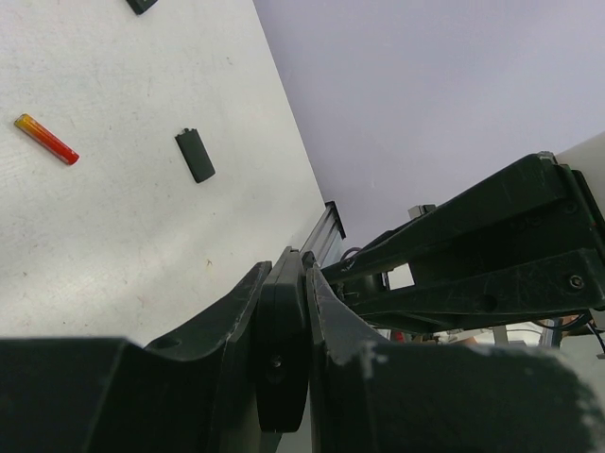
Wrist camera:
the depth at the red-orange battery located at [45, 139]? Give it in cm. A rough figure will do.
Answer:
The red-orange battery located at [45, 139] appears at a camera distance of 26 cm.
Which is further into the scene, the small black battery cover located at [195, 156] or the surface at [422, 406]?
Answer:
Looking at the small black battery cover located at [195, 156] and the surface at [422, 406], the one further back is the small black battery cover located at [195, 156].
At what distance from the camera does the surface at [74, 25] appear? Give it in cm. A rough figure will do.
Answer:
The camera sees the surface at [74, 25] at a depth of 31 cm.
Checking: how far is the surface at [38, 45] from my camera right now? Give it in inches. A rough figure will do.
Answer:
The range from the camera to the surface at [38, 45] is 11 in.
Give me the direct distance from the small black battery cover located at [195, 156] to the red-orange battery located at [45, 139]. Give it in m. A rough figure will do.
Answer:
The distance separating the small black battery cover located at [195, 156] and the red-orange battery located at [45, 139] is roughly 0.17 m.
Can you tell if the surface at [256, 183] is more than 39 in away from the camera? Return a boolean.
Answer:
False
